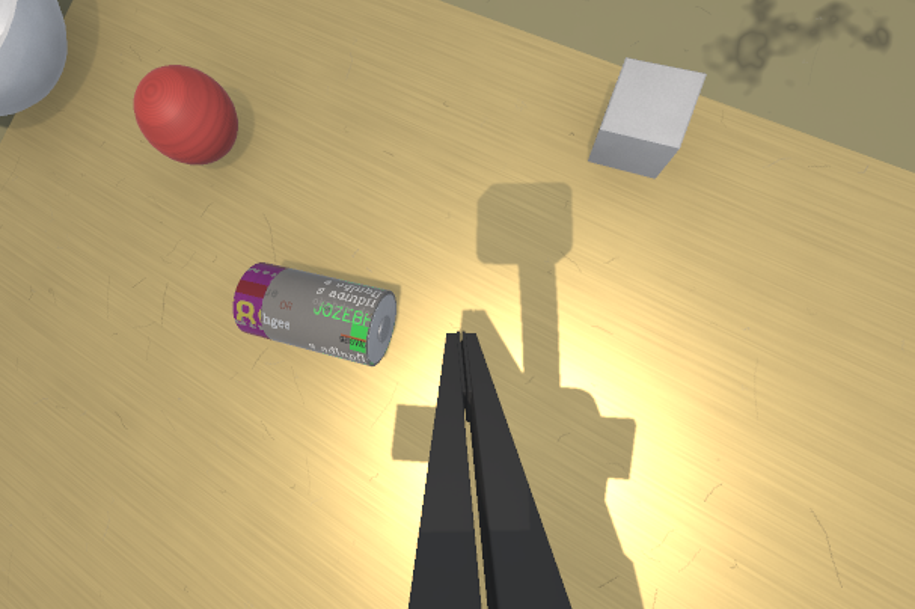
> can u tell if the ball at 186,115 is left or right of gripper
For the ball at 186,115, it's left.
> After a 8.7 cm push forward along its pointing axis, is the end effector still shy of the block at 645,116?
No
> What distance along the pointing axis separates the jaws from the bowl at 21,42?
Estimated 13.6 cm.
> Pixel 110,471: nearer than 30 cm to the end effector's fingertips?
Yes
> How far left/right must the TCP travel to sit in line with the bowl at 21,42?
Should be 20.7 cm to the left.
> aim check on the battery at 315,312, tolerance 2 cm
No
